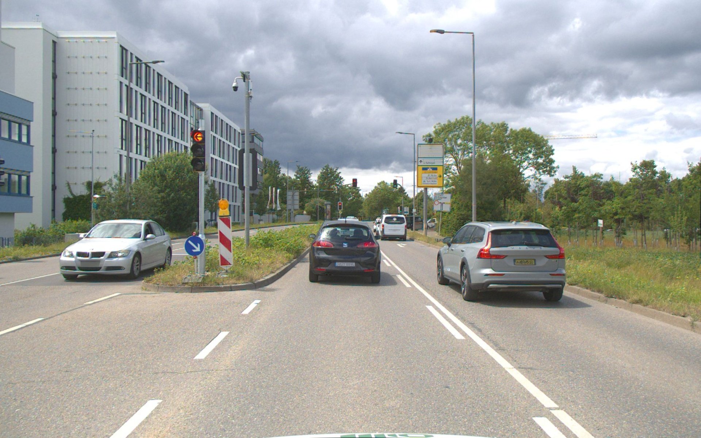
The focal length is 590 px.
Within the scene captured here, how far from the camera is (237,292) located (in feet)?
38.9

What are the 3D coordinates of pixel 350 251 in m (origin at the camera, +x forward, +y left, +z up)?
(13.37, 0.13, -0.79)

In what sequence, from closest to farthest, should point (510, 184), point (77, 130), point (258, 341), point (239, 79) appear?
1. point (258, 341)
2. point (239, 79)
3. point (77, 130)
4. point (510, 184)

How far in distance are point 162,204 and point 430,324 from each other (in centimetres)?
3485

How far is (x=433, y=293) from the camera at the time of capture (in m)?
12.3

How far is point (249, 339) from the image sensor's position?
24.4ft

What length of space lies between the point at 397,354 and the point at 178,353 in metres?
2.48

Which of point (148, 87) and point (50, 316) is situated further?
point (148, 87)

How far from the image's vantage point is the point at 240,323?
8563 mm

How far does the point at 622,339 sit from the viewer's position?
25.0 ft

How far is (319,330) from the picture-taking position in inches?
320

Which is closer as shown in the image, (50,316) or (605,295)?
(50,316)

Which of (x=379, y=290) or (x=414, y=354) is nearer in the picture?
(x=414, y=354)

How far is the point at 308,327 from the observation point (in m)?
8.41

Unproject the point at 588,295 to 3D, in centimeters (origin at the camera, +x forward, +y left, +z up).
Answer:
(1202, -473, -155)

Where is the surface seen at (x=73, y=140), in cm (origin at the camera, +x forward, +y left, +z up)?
(5878, 2824, 713)

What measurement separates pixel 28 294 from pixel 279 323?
656cm

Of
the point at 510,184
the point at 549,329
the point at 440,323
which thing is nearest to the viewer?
the point at 549,329

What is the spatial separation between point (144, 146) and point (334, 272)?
58078mm

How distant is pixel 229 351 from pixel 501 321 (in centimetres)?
428

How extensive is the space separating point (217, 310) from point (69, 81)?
57169mm

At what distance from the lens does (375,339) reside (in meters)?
7.63

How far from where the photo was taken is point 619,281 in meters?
12.1
